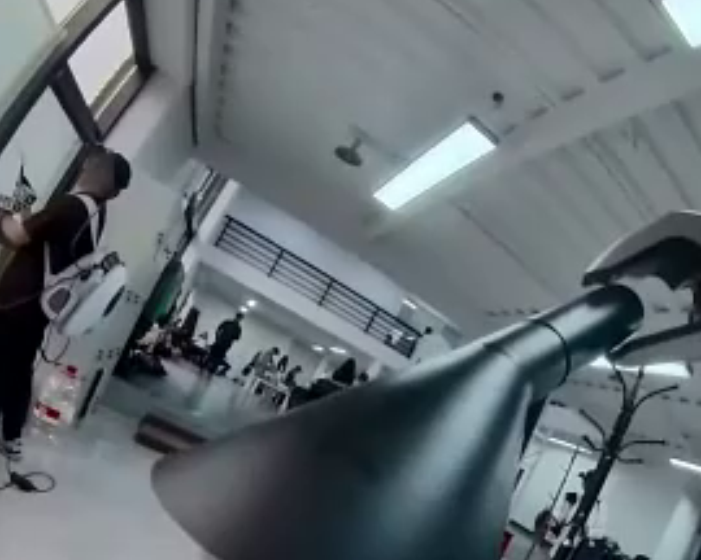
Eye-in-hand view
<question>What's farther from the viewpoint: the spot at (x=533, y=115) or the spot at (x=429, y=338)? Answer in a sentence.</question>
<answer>My answer is the spot at (x=429, y=338).</answer>
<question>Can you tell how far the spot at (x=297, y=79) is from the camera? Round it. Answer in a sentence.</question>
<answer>It's 2.8 meters away.</answer>
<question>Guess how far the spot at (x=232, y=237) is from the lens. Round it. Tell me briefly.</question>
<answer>Looks like 4.7 meters.</answer>
